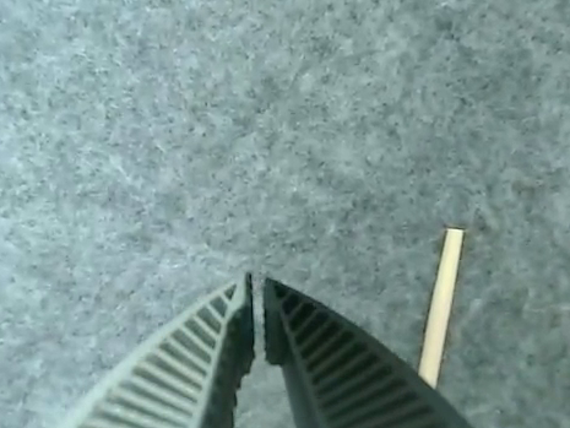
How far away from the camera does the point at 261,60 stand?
146 millimetres

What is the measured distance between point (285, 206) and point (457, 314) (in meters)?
0.06

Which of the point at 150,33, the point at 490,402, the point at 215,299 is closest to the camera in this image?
the point at 215,299

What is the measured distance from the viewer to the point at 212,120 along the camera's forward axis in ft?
0.48

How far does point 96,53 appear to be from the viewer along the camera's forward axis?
0.14 metres

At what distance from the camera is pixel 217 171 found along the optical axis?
0.15 metres

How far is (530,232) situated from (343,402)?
10.2 centimetres

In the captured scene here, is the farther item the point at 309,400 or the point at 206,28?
the point at 206,28

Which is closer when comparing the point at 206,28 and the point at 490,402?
the point at 206,28

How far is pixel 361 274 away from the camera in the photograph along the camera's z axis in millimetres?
159

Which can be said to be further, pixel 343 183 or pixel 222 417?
pixel 343 183

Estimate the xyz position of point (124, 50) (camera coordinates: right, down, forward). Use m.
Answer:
(-0.041, -0.042, 0.142)

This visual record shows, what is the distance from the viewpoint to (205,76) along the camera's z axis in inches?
5.71

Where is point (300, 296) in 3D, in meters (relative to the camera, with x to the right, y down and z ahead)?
(0.004, 0.018, 0.122)

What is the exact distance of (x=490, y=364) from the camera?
170mm

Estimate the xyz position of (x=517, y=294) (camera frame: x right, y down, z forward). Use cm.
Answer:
(7.0, 2.4, 16.7)

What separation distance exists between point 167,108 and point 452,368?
0.370 ft

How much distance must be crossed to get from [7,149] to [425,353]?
128 millimetres

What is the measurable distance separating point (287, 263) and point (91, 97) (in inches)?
2.67

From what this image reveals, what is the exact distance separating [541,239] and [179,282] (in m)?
0.11

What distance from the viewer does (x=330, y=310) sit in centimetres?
11.6

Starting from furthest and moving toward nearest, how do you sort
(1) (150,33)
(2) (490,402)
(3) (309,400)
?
(2) (490,402)
(1) (150,33)
(3) (309,400)

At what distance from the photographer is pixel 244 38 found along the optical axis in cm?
14.5
